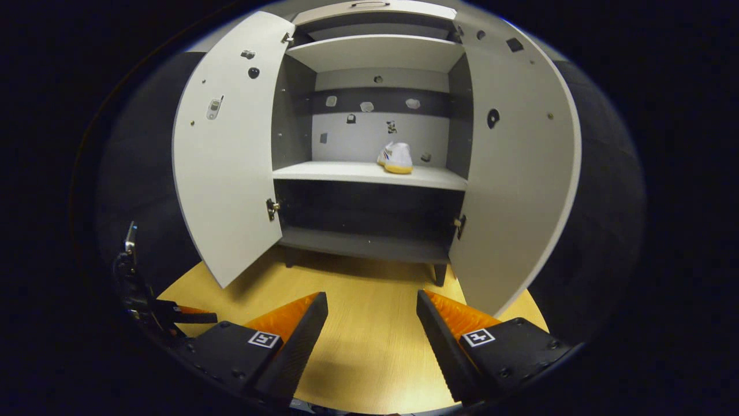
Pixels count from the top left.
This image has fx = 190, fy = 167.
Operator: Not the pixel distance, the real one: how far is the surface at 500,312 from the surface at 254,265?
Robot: I get 64.7 cm.
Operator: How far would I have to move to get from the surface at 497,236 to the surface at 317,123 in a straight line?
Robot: Around 67.4 cm, point to point.
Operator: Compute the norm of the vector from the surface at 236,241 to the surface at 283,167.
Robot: 27.1 cm or so.
